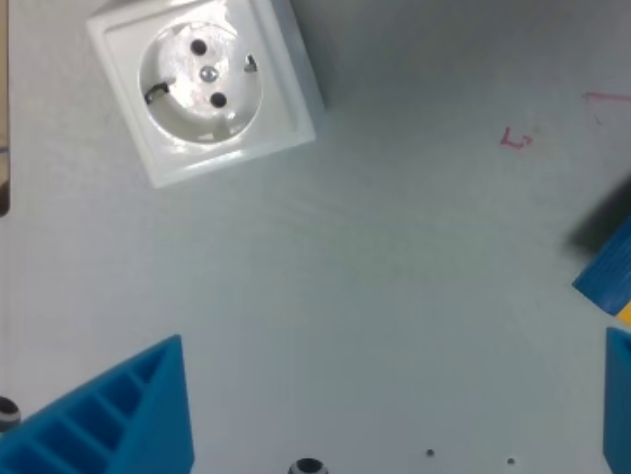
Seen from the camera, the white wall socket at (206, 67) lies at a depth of 37.2 cm.
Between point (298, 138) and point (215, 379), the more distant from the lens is point (215, 379).
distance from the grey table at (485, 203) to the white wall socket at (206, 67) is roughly 12.4 cm
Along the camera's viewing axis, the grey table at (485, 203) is 42.0 cm out.
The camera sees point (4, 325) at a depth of 45.0 cm.
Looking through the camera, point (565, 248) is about 42.4 cm away.
